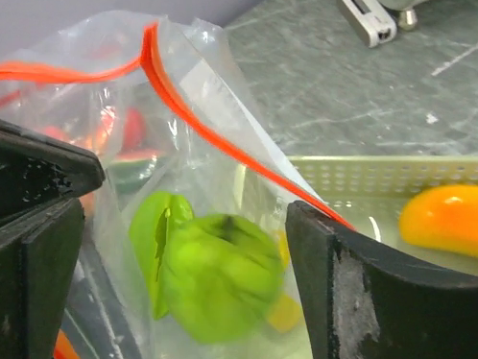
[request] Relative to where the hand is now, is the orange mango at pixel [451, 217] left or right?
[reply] It's right for the orange mango at pixel [451, 217].
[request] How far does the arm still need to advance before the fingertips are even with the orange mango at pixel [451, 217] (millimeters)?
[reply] Approx. 98mm.
